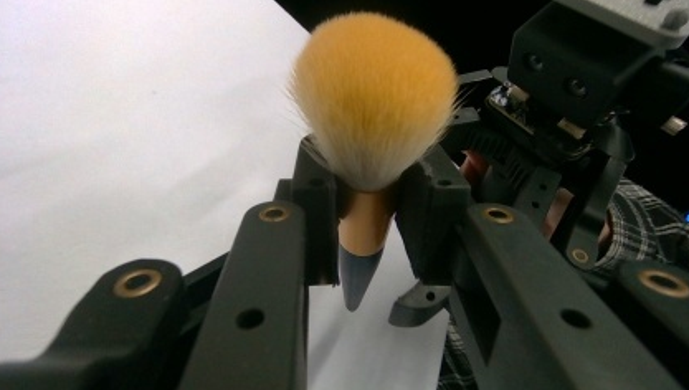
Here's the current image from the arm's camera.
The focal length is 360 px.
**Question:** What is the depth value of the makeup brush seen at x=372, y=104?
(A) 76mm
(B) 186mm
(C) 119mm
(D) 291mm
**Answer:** A

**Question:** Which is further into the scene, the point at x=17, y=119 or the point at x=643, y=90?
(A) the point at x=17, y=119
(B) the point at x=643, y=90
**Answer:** A

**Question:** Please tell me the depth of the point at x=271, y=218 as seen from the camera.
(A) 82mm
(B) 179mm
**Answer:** A

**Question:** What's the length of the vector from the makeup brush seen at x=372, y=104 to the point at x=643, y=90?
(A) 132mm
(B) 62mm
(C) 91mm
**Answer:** A

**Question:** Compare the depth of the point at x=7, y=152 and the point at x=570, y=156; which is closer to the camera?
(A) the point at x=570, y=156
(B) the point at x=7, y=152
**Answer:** A

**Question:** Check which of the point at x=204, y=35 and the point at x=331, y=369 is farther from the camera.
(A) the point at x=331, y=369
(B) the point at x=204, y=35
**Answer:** B

